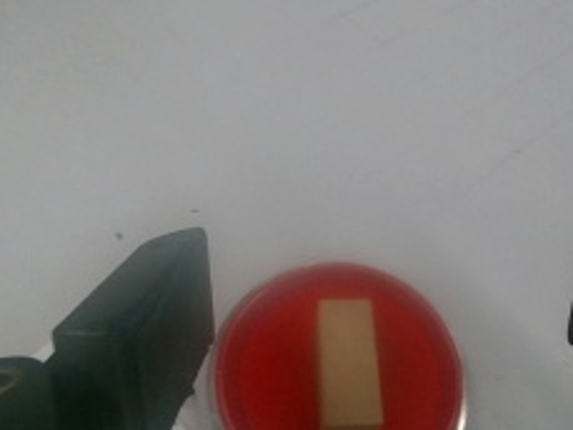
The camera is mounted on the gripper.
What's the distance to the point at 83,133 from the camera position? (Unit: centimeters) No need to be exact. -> About 24 cm.
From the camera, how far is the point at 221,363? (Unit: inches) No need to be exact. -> About 6 in.
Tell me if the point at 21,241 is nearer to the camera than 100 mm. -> Nope.
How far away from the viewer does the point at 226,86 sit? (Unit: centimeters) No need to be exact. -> About 26 cm.
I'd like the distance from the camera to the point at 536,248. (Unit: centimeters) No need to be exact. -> About 21 cm.
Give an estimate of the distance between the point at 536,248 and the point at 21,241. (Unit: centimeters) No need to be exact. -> About 19 cm.
